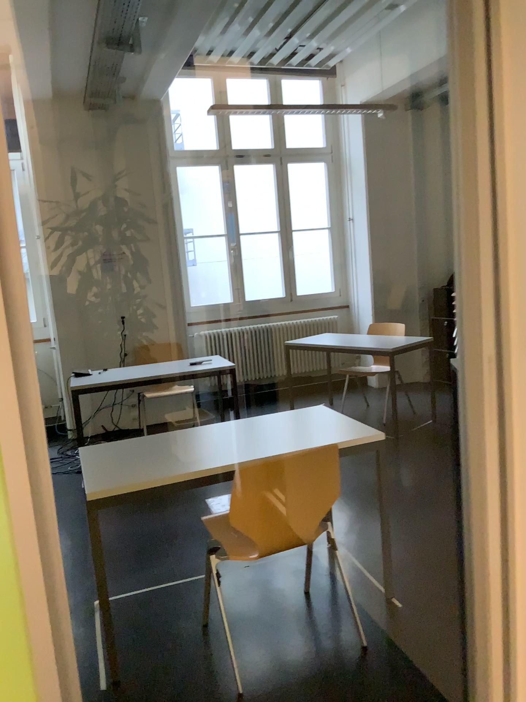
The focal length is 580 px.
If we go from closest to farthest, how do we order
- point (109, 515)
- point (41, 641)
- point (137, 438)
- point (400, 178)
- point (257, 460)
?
point (41, 641) → point (400, 178) → point (257, 460) → point (137, 438) → point (109, 515)

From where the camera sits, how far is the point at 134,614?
249 cm

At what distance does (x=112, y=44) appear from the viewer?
382 centimetres

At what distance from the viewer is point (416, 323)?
5.70ft

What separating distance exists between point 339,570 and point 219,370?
2.13 m

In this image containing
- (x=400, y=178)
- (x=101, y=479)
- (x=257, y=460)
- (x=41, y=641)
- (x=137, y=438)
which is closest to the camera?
(x=41, y=641)

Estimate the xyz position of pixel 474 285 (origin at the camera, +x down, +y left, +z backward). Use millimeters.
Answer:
(-140, -512, -1408)

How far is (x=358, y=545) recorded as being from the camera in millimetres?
2305

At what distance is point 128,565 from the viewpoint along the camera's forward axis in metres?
2.92

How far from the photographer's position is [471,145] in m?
1.35

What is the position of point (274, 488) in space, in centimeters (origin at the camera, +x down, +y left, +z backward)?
(49, -4, -198)

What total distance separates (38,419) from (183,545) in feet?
7.06

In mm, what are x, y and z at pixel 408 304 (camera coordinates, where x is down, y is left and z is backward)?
(-117, -442, -1762)

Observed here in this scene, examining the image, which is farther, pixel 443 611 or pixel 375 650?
pixel 375 650

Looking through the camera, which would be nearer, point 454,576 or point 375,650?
point 454,576

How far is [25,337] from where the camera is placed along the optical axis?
3.51 ft

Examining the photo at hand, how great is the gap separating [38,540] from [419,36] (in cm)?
151

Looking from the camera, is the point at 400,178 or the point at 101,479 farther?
the point at 101,479

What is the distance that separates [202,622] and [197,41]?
11.1 feet

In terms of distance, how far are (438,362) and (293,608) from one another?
4.55ft

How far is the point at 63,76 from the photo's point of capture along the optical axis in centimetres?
427

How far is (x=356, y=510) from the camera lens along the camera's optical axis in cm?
228

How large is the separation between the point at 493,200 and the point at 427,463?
0.81m
